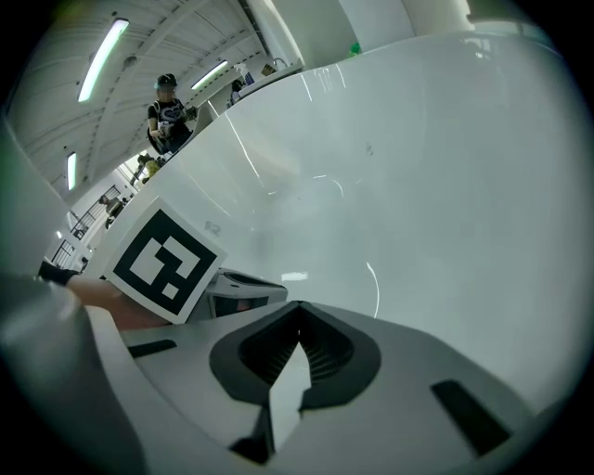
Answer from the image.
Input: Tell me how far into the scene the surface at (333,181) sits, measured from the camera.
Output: Approximately 58.1 cm.
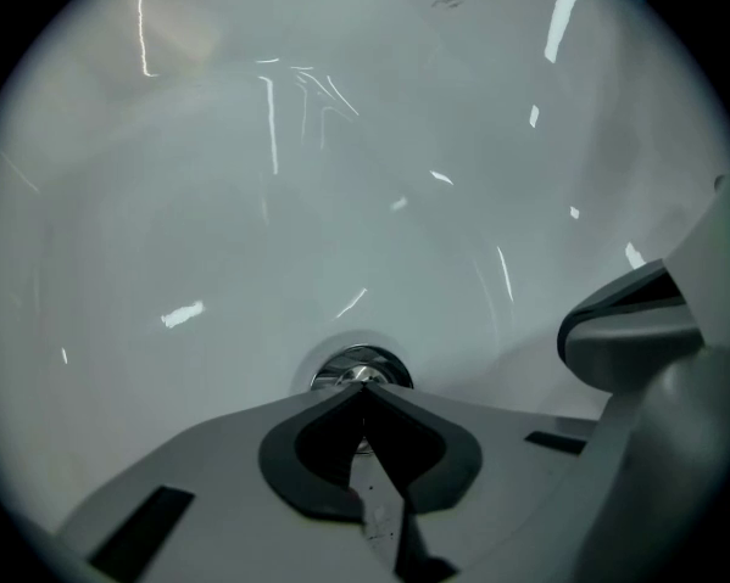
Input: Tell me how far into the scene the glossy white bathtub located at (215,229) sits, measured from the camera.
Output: Approximately 10.5 cm.
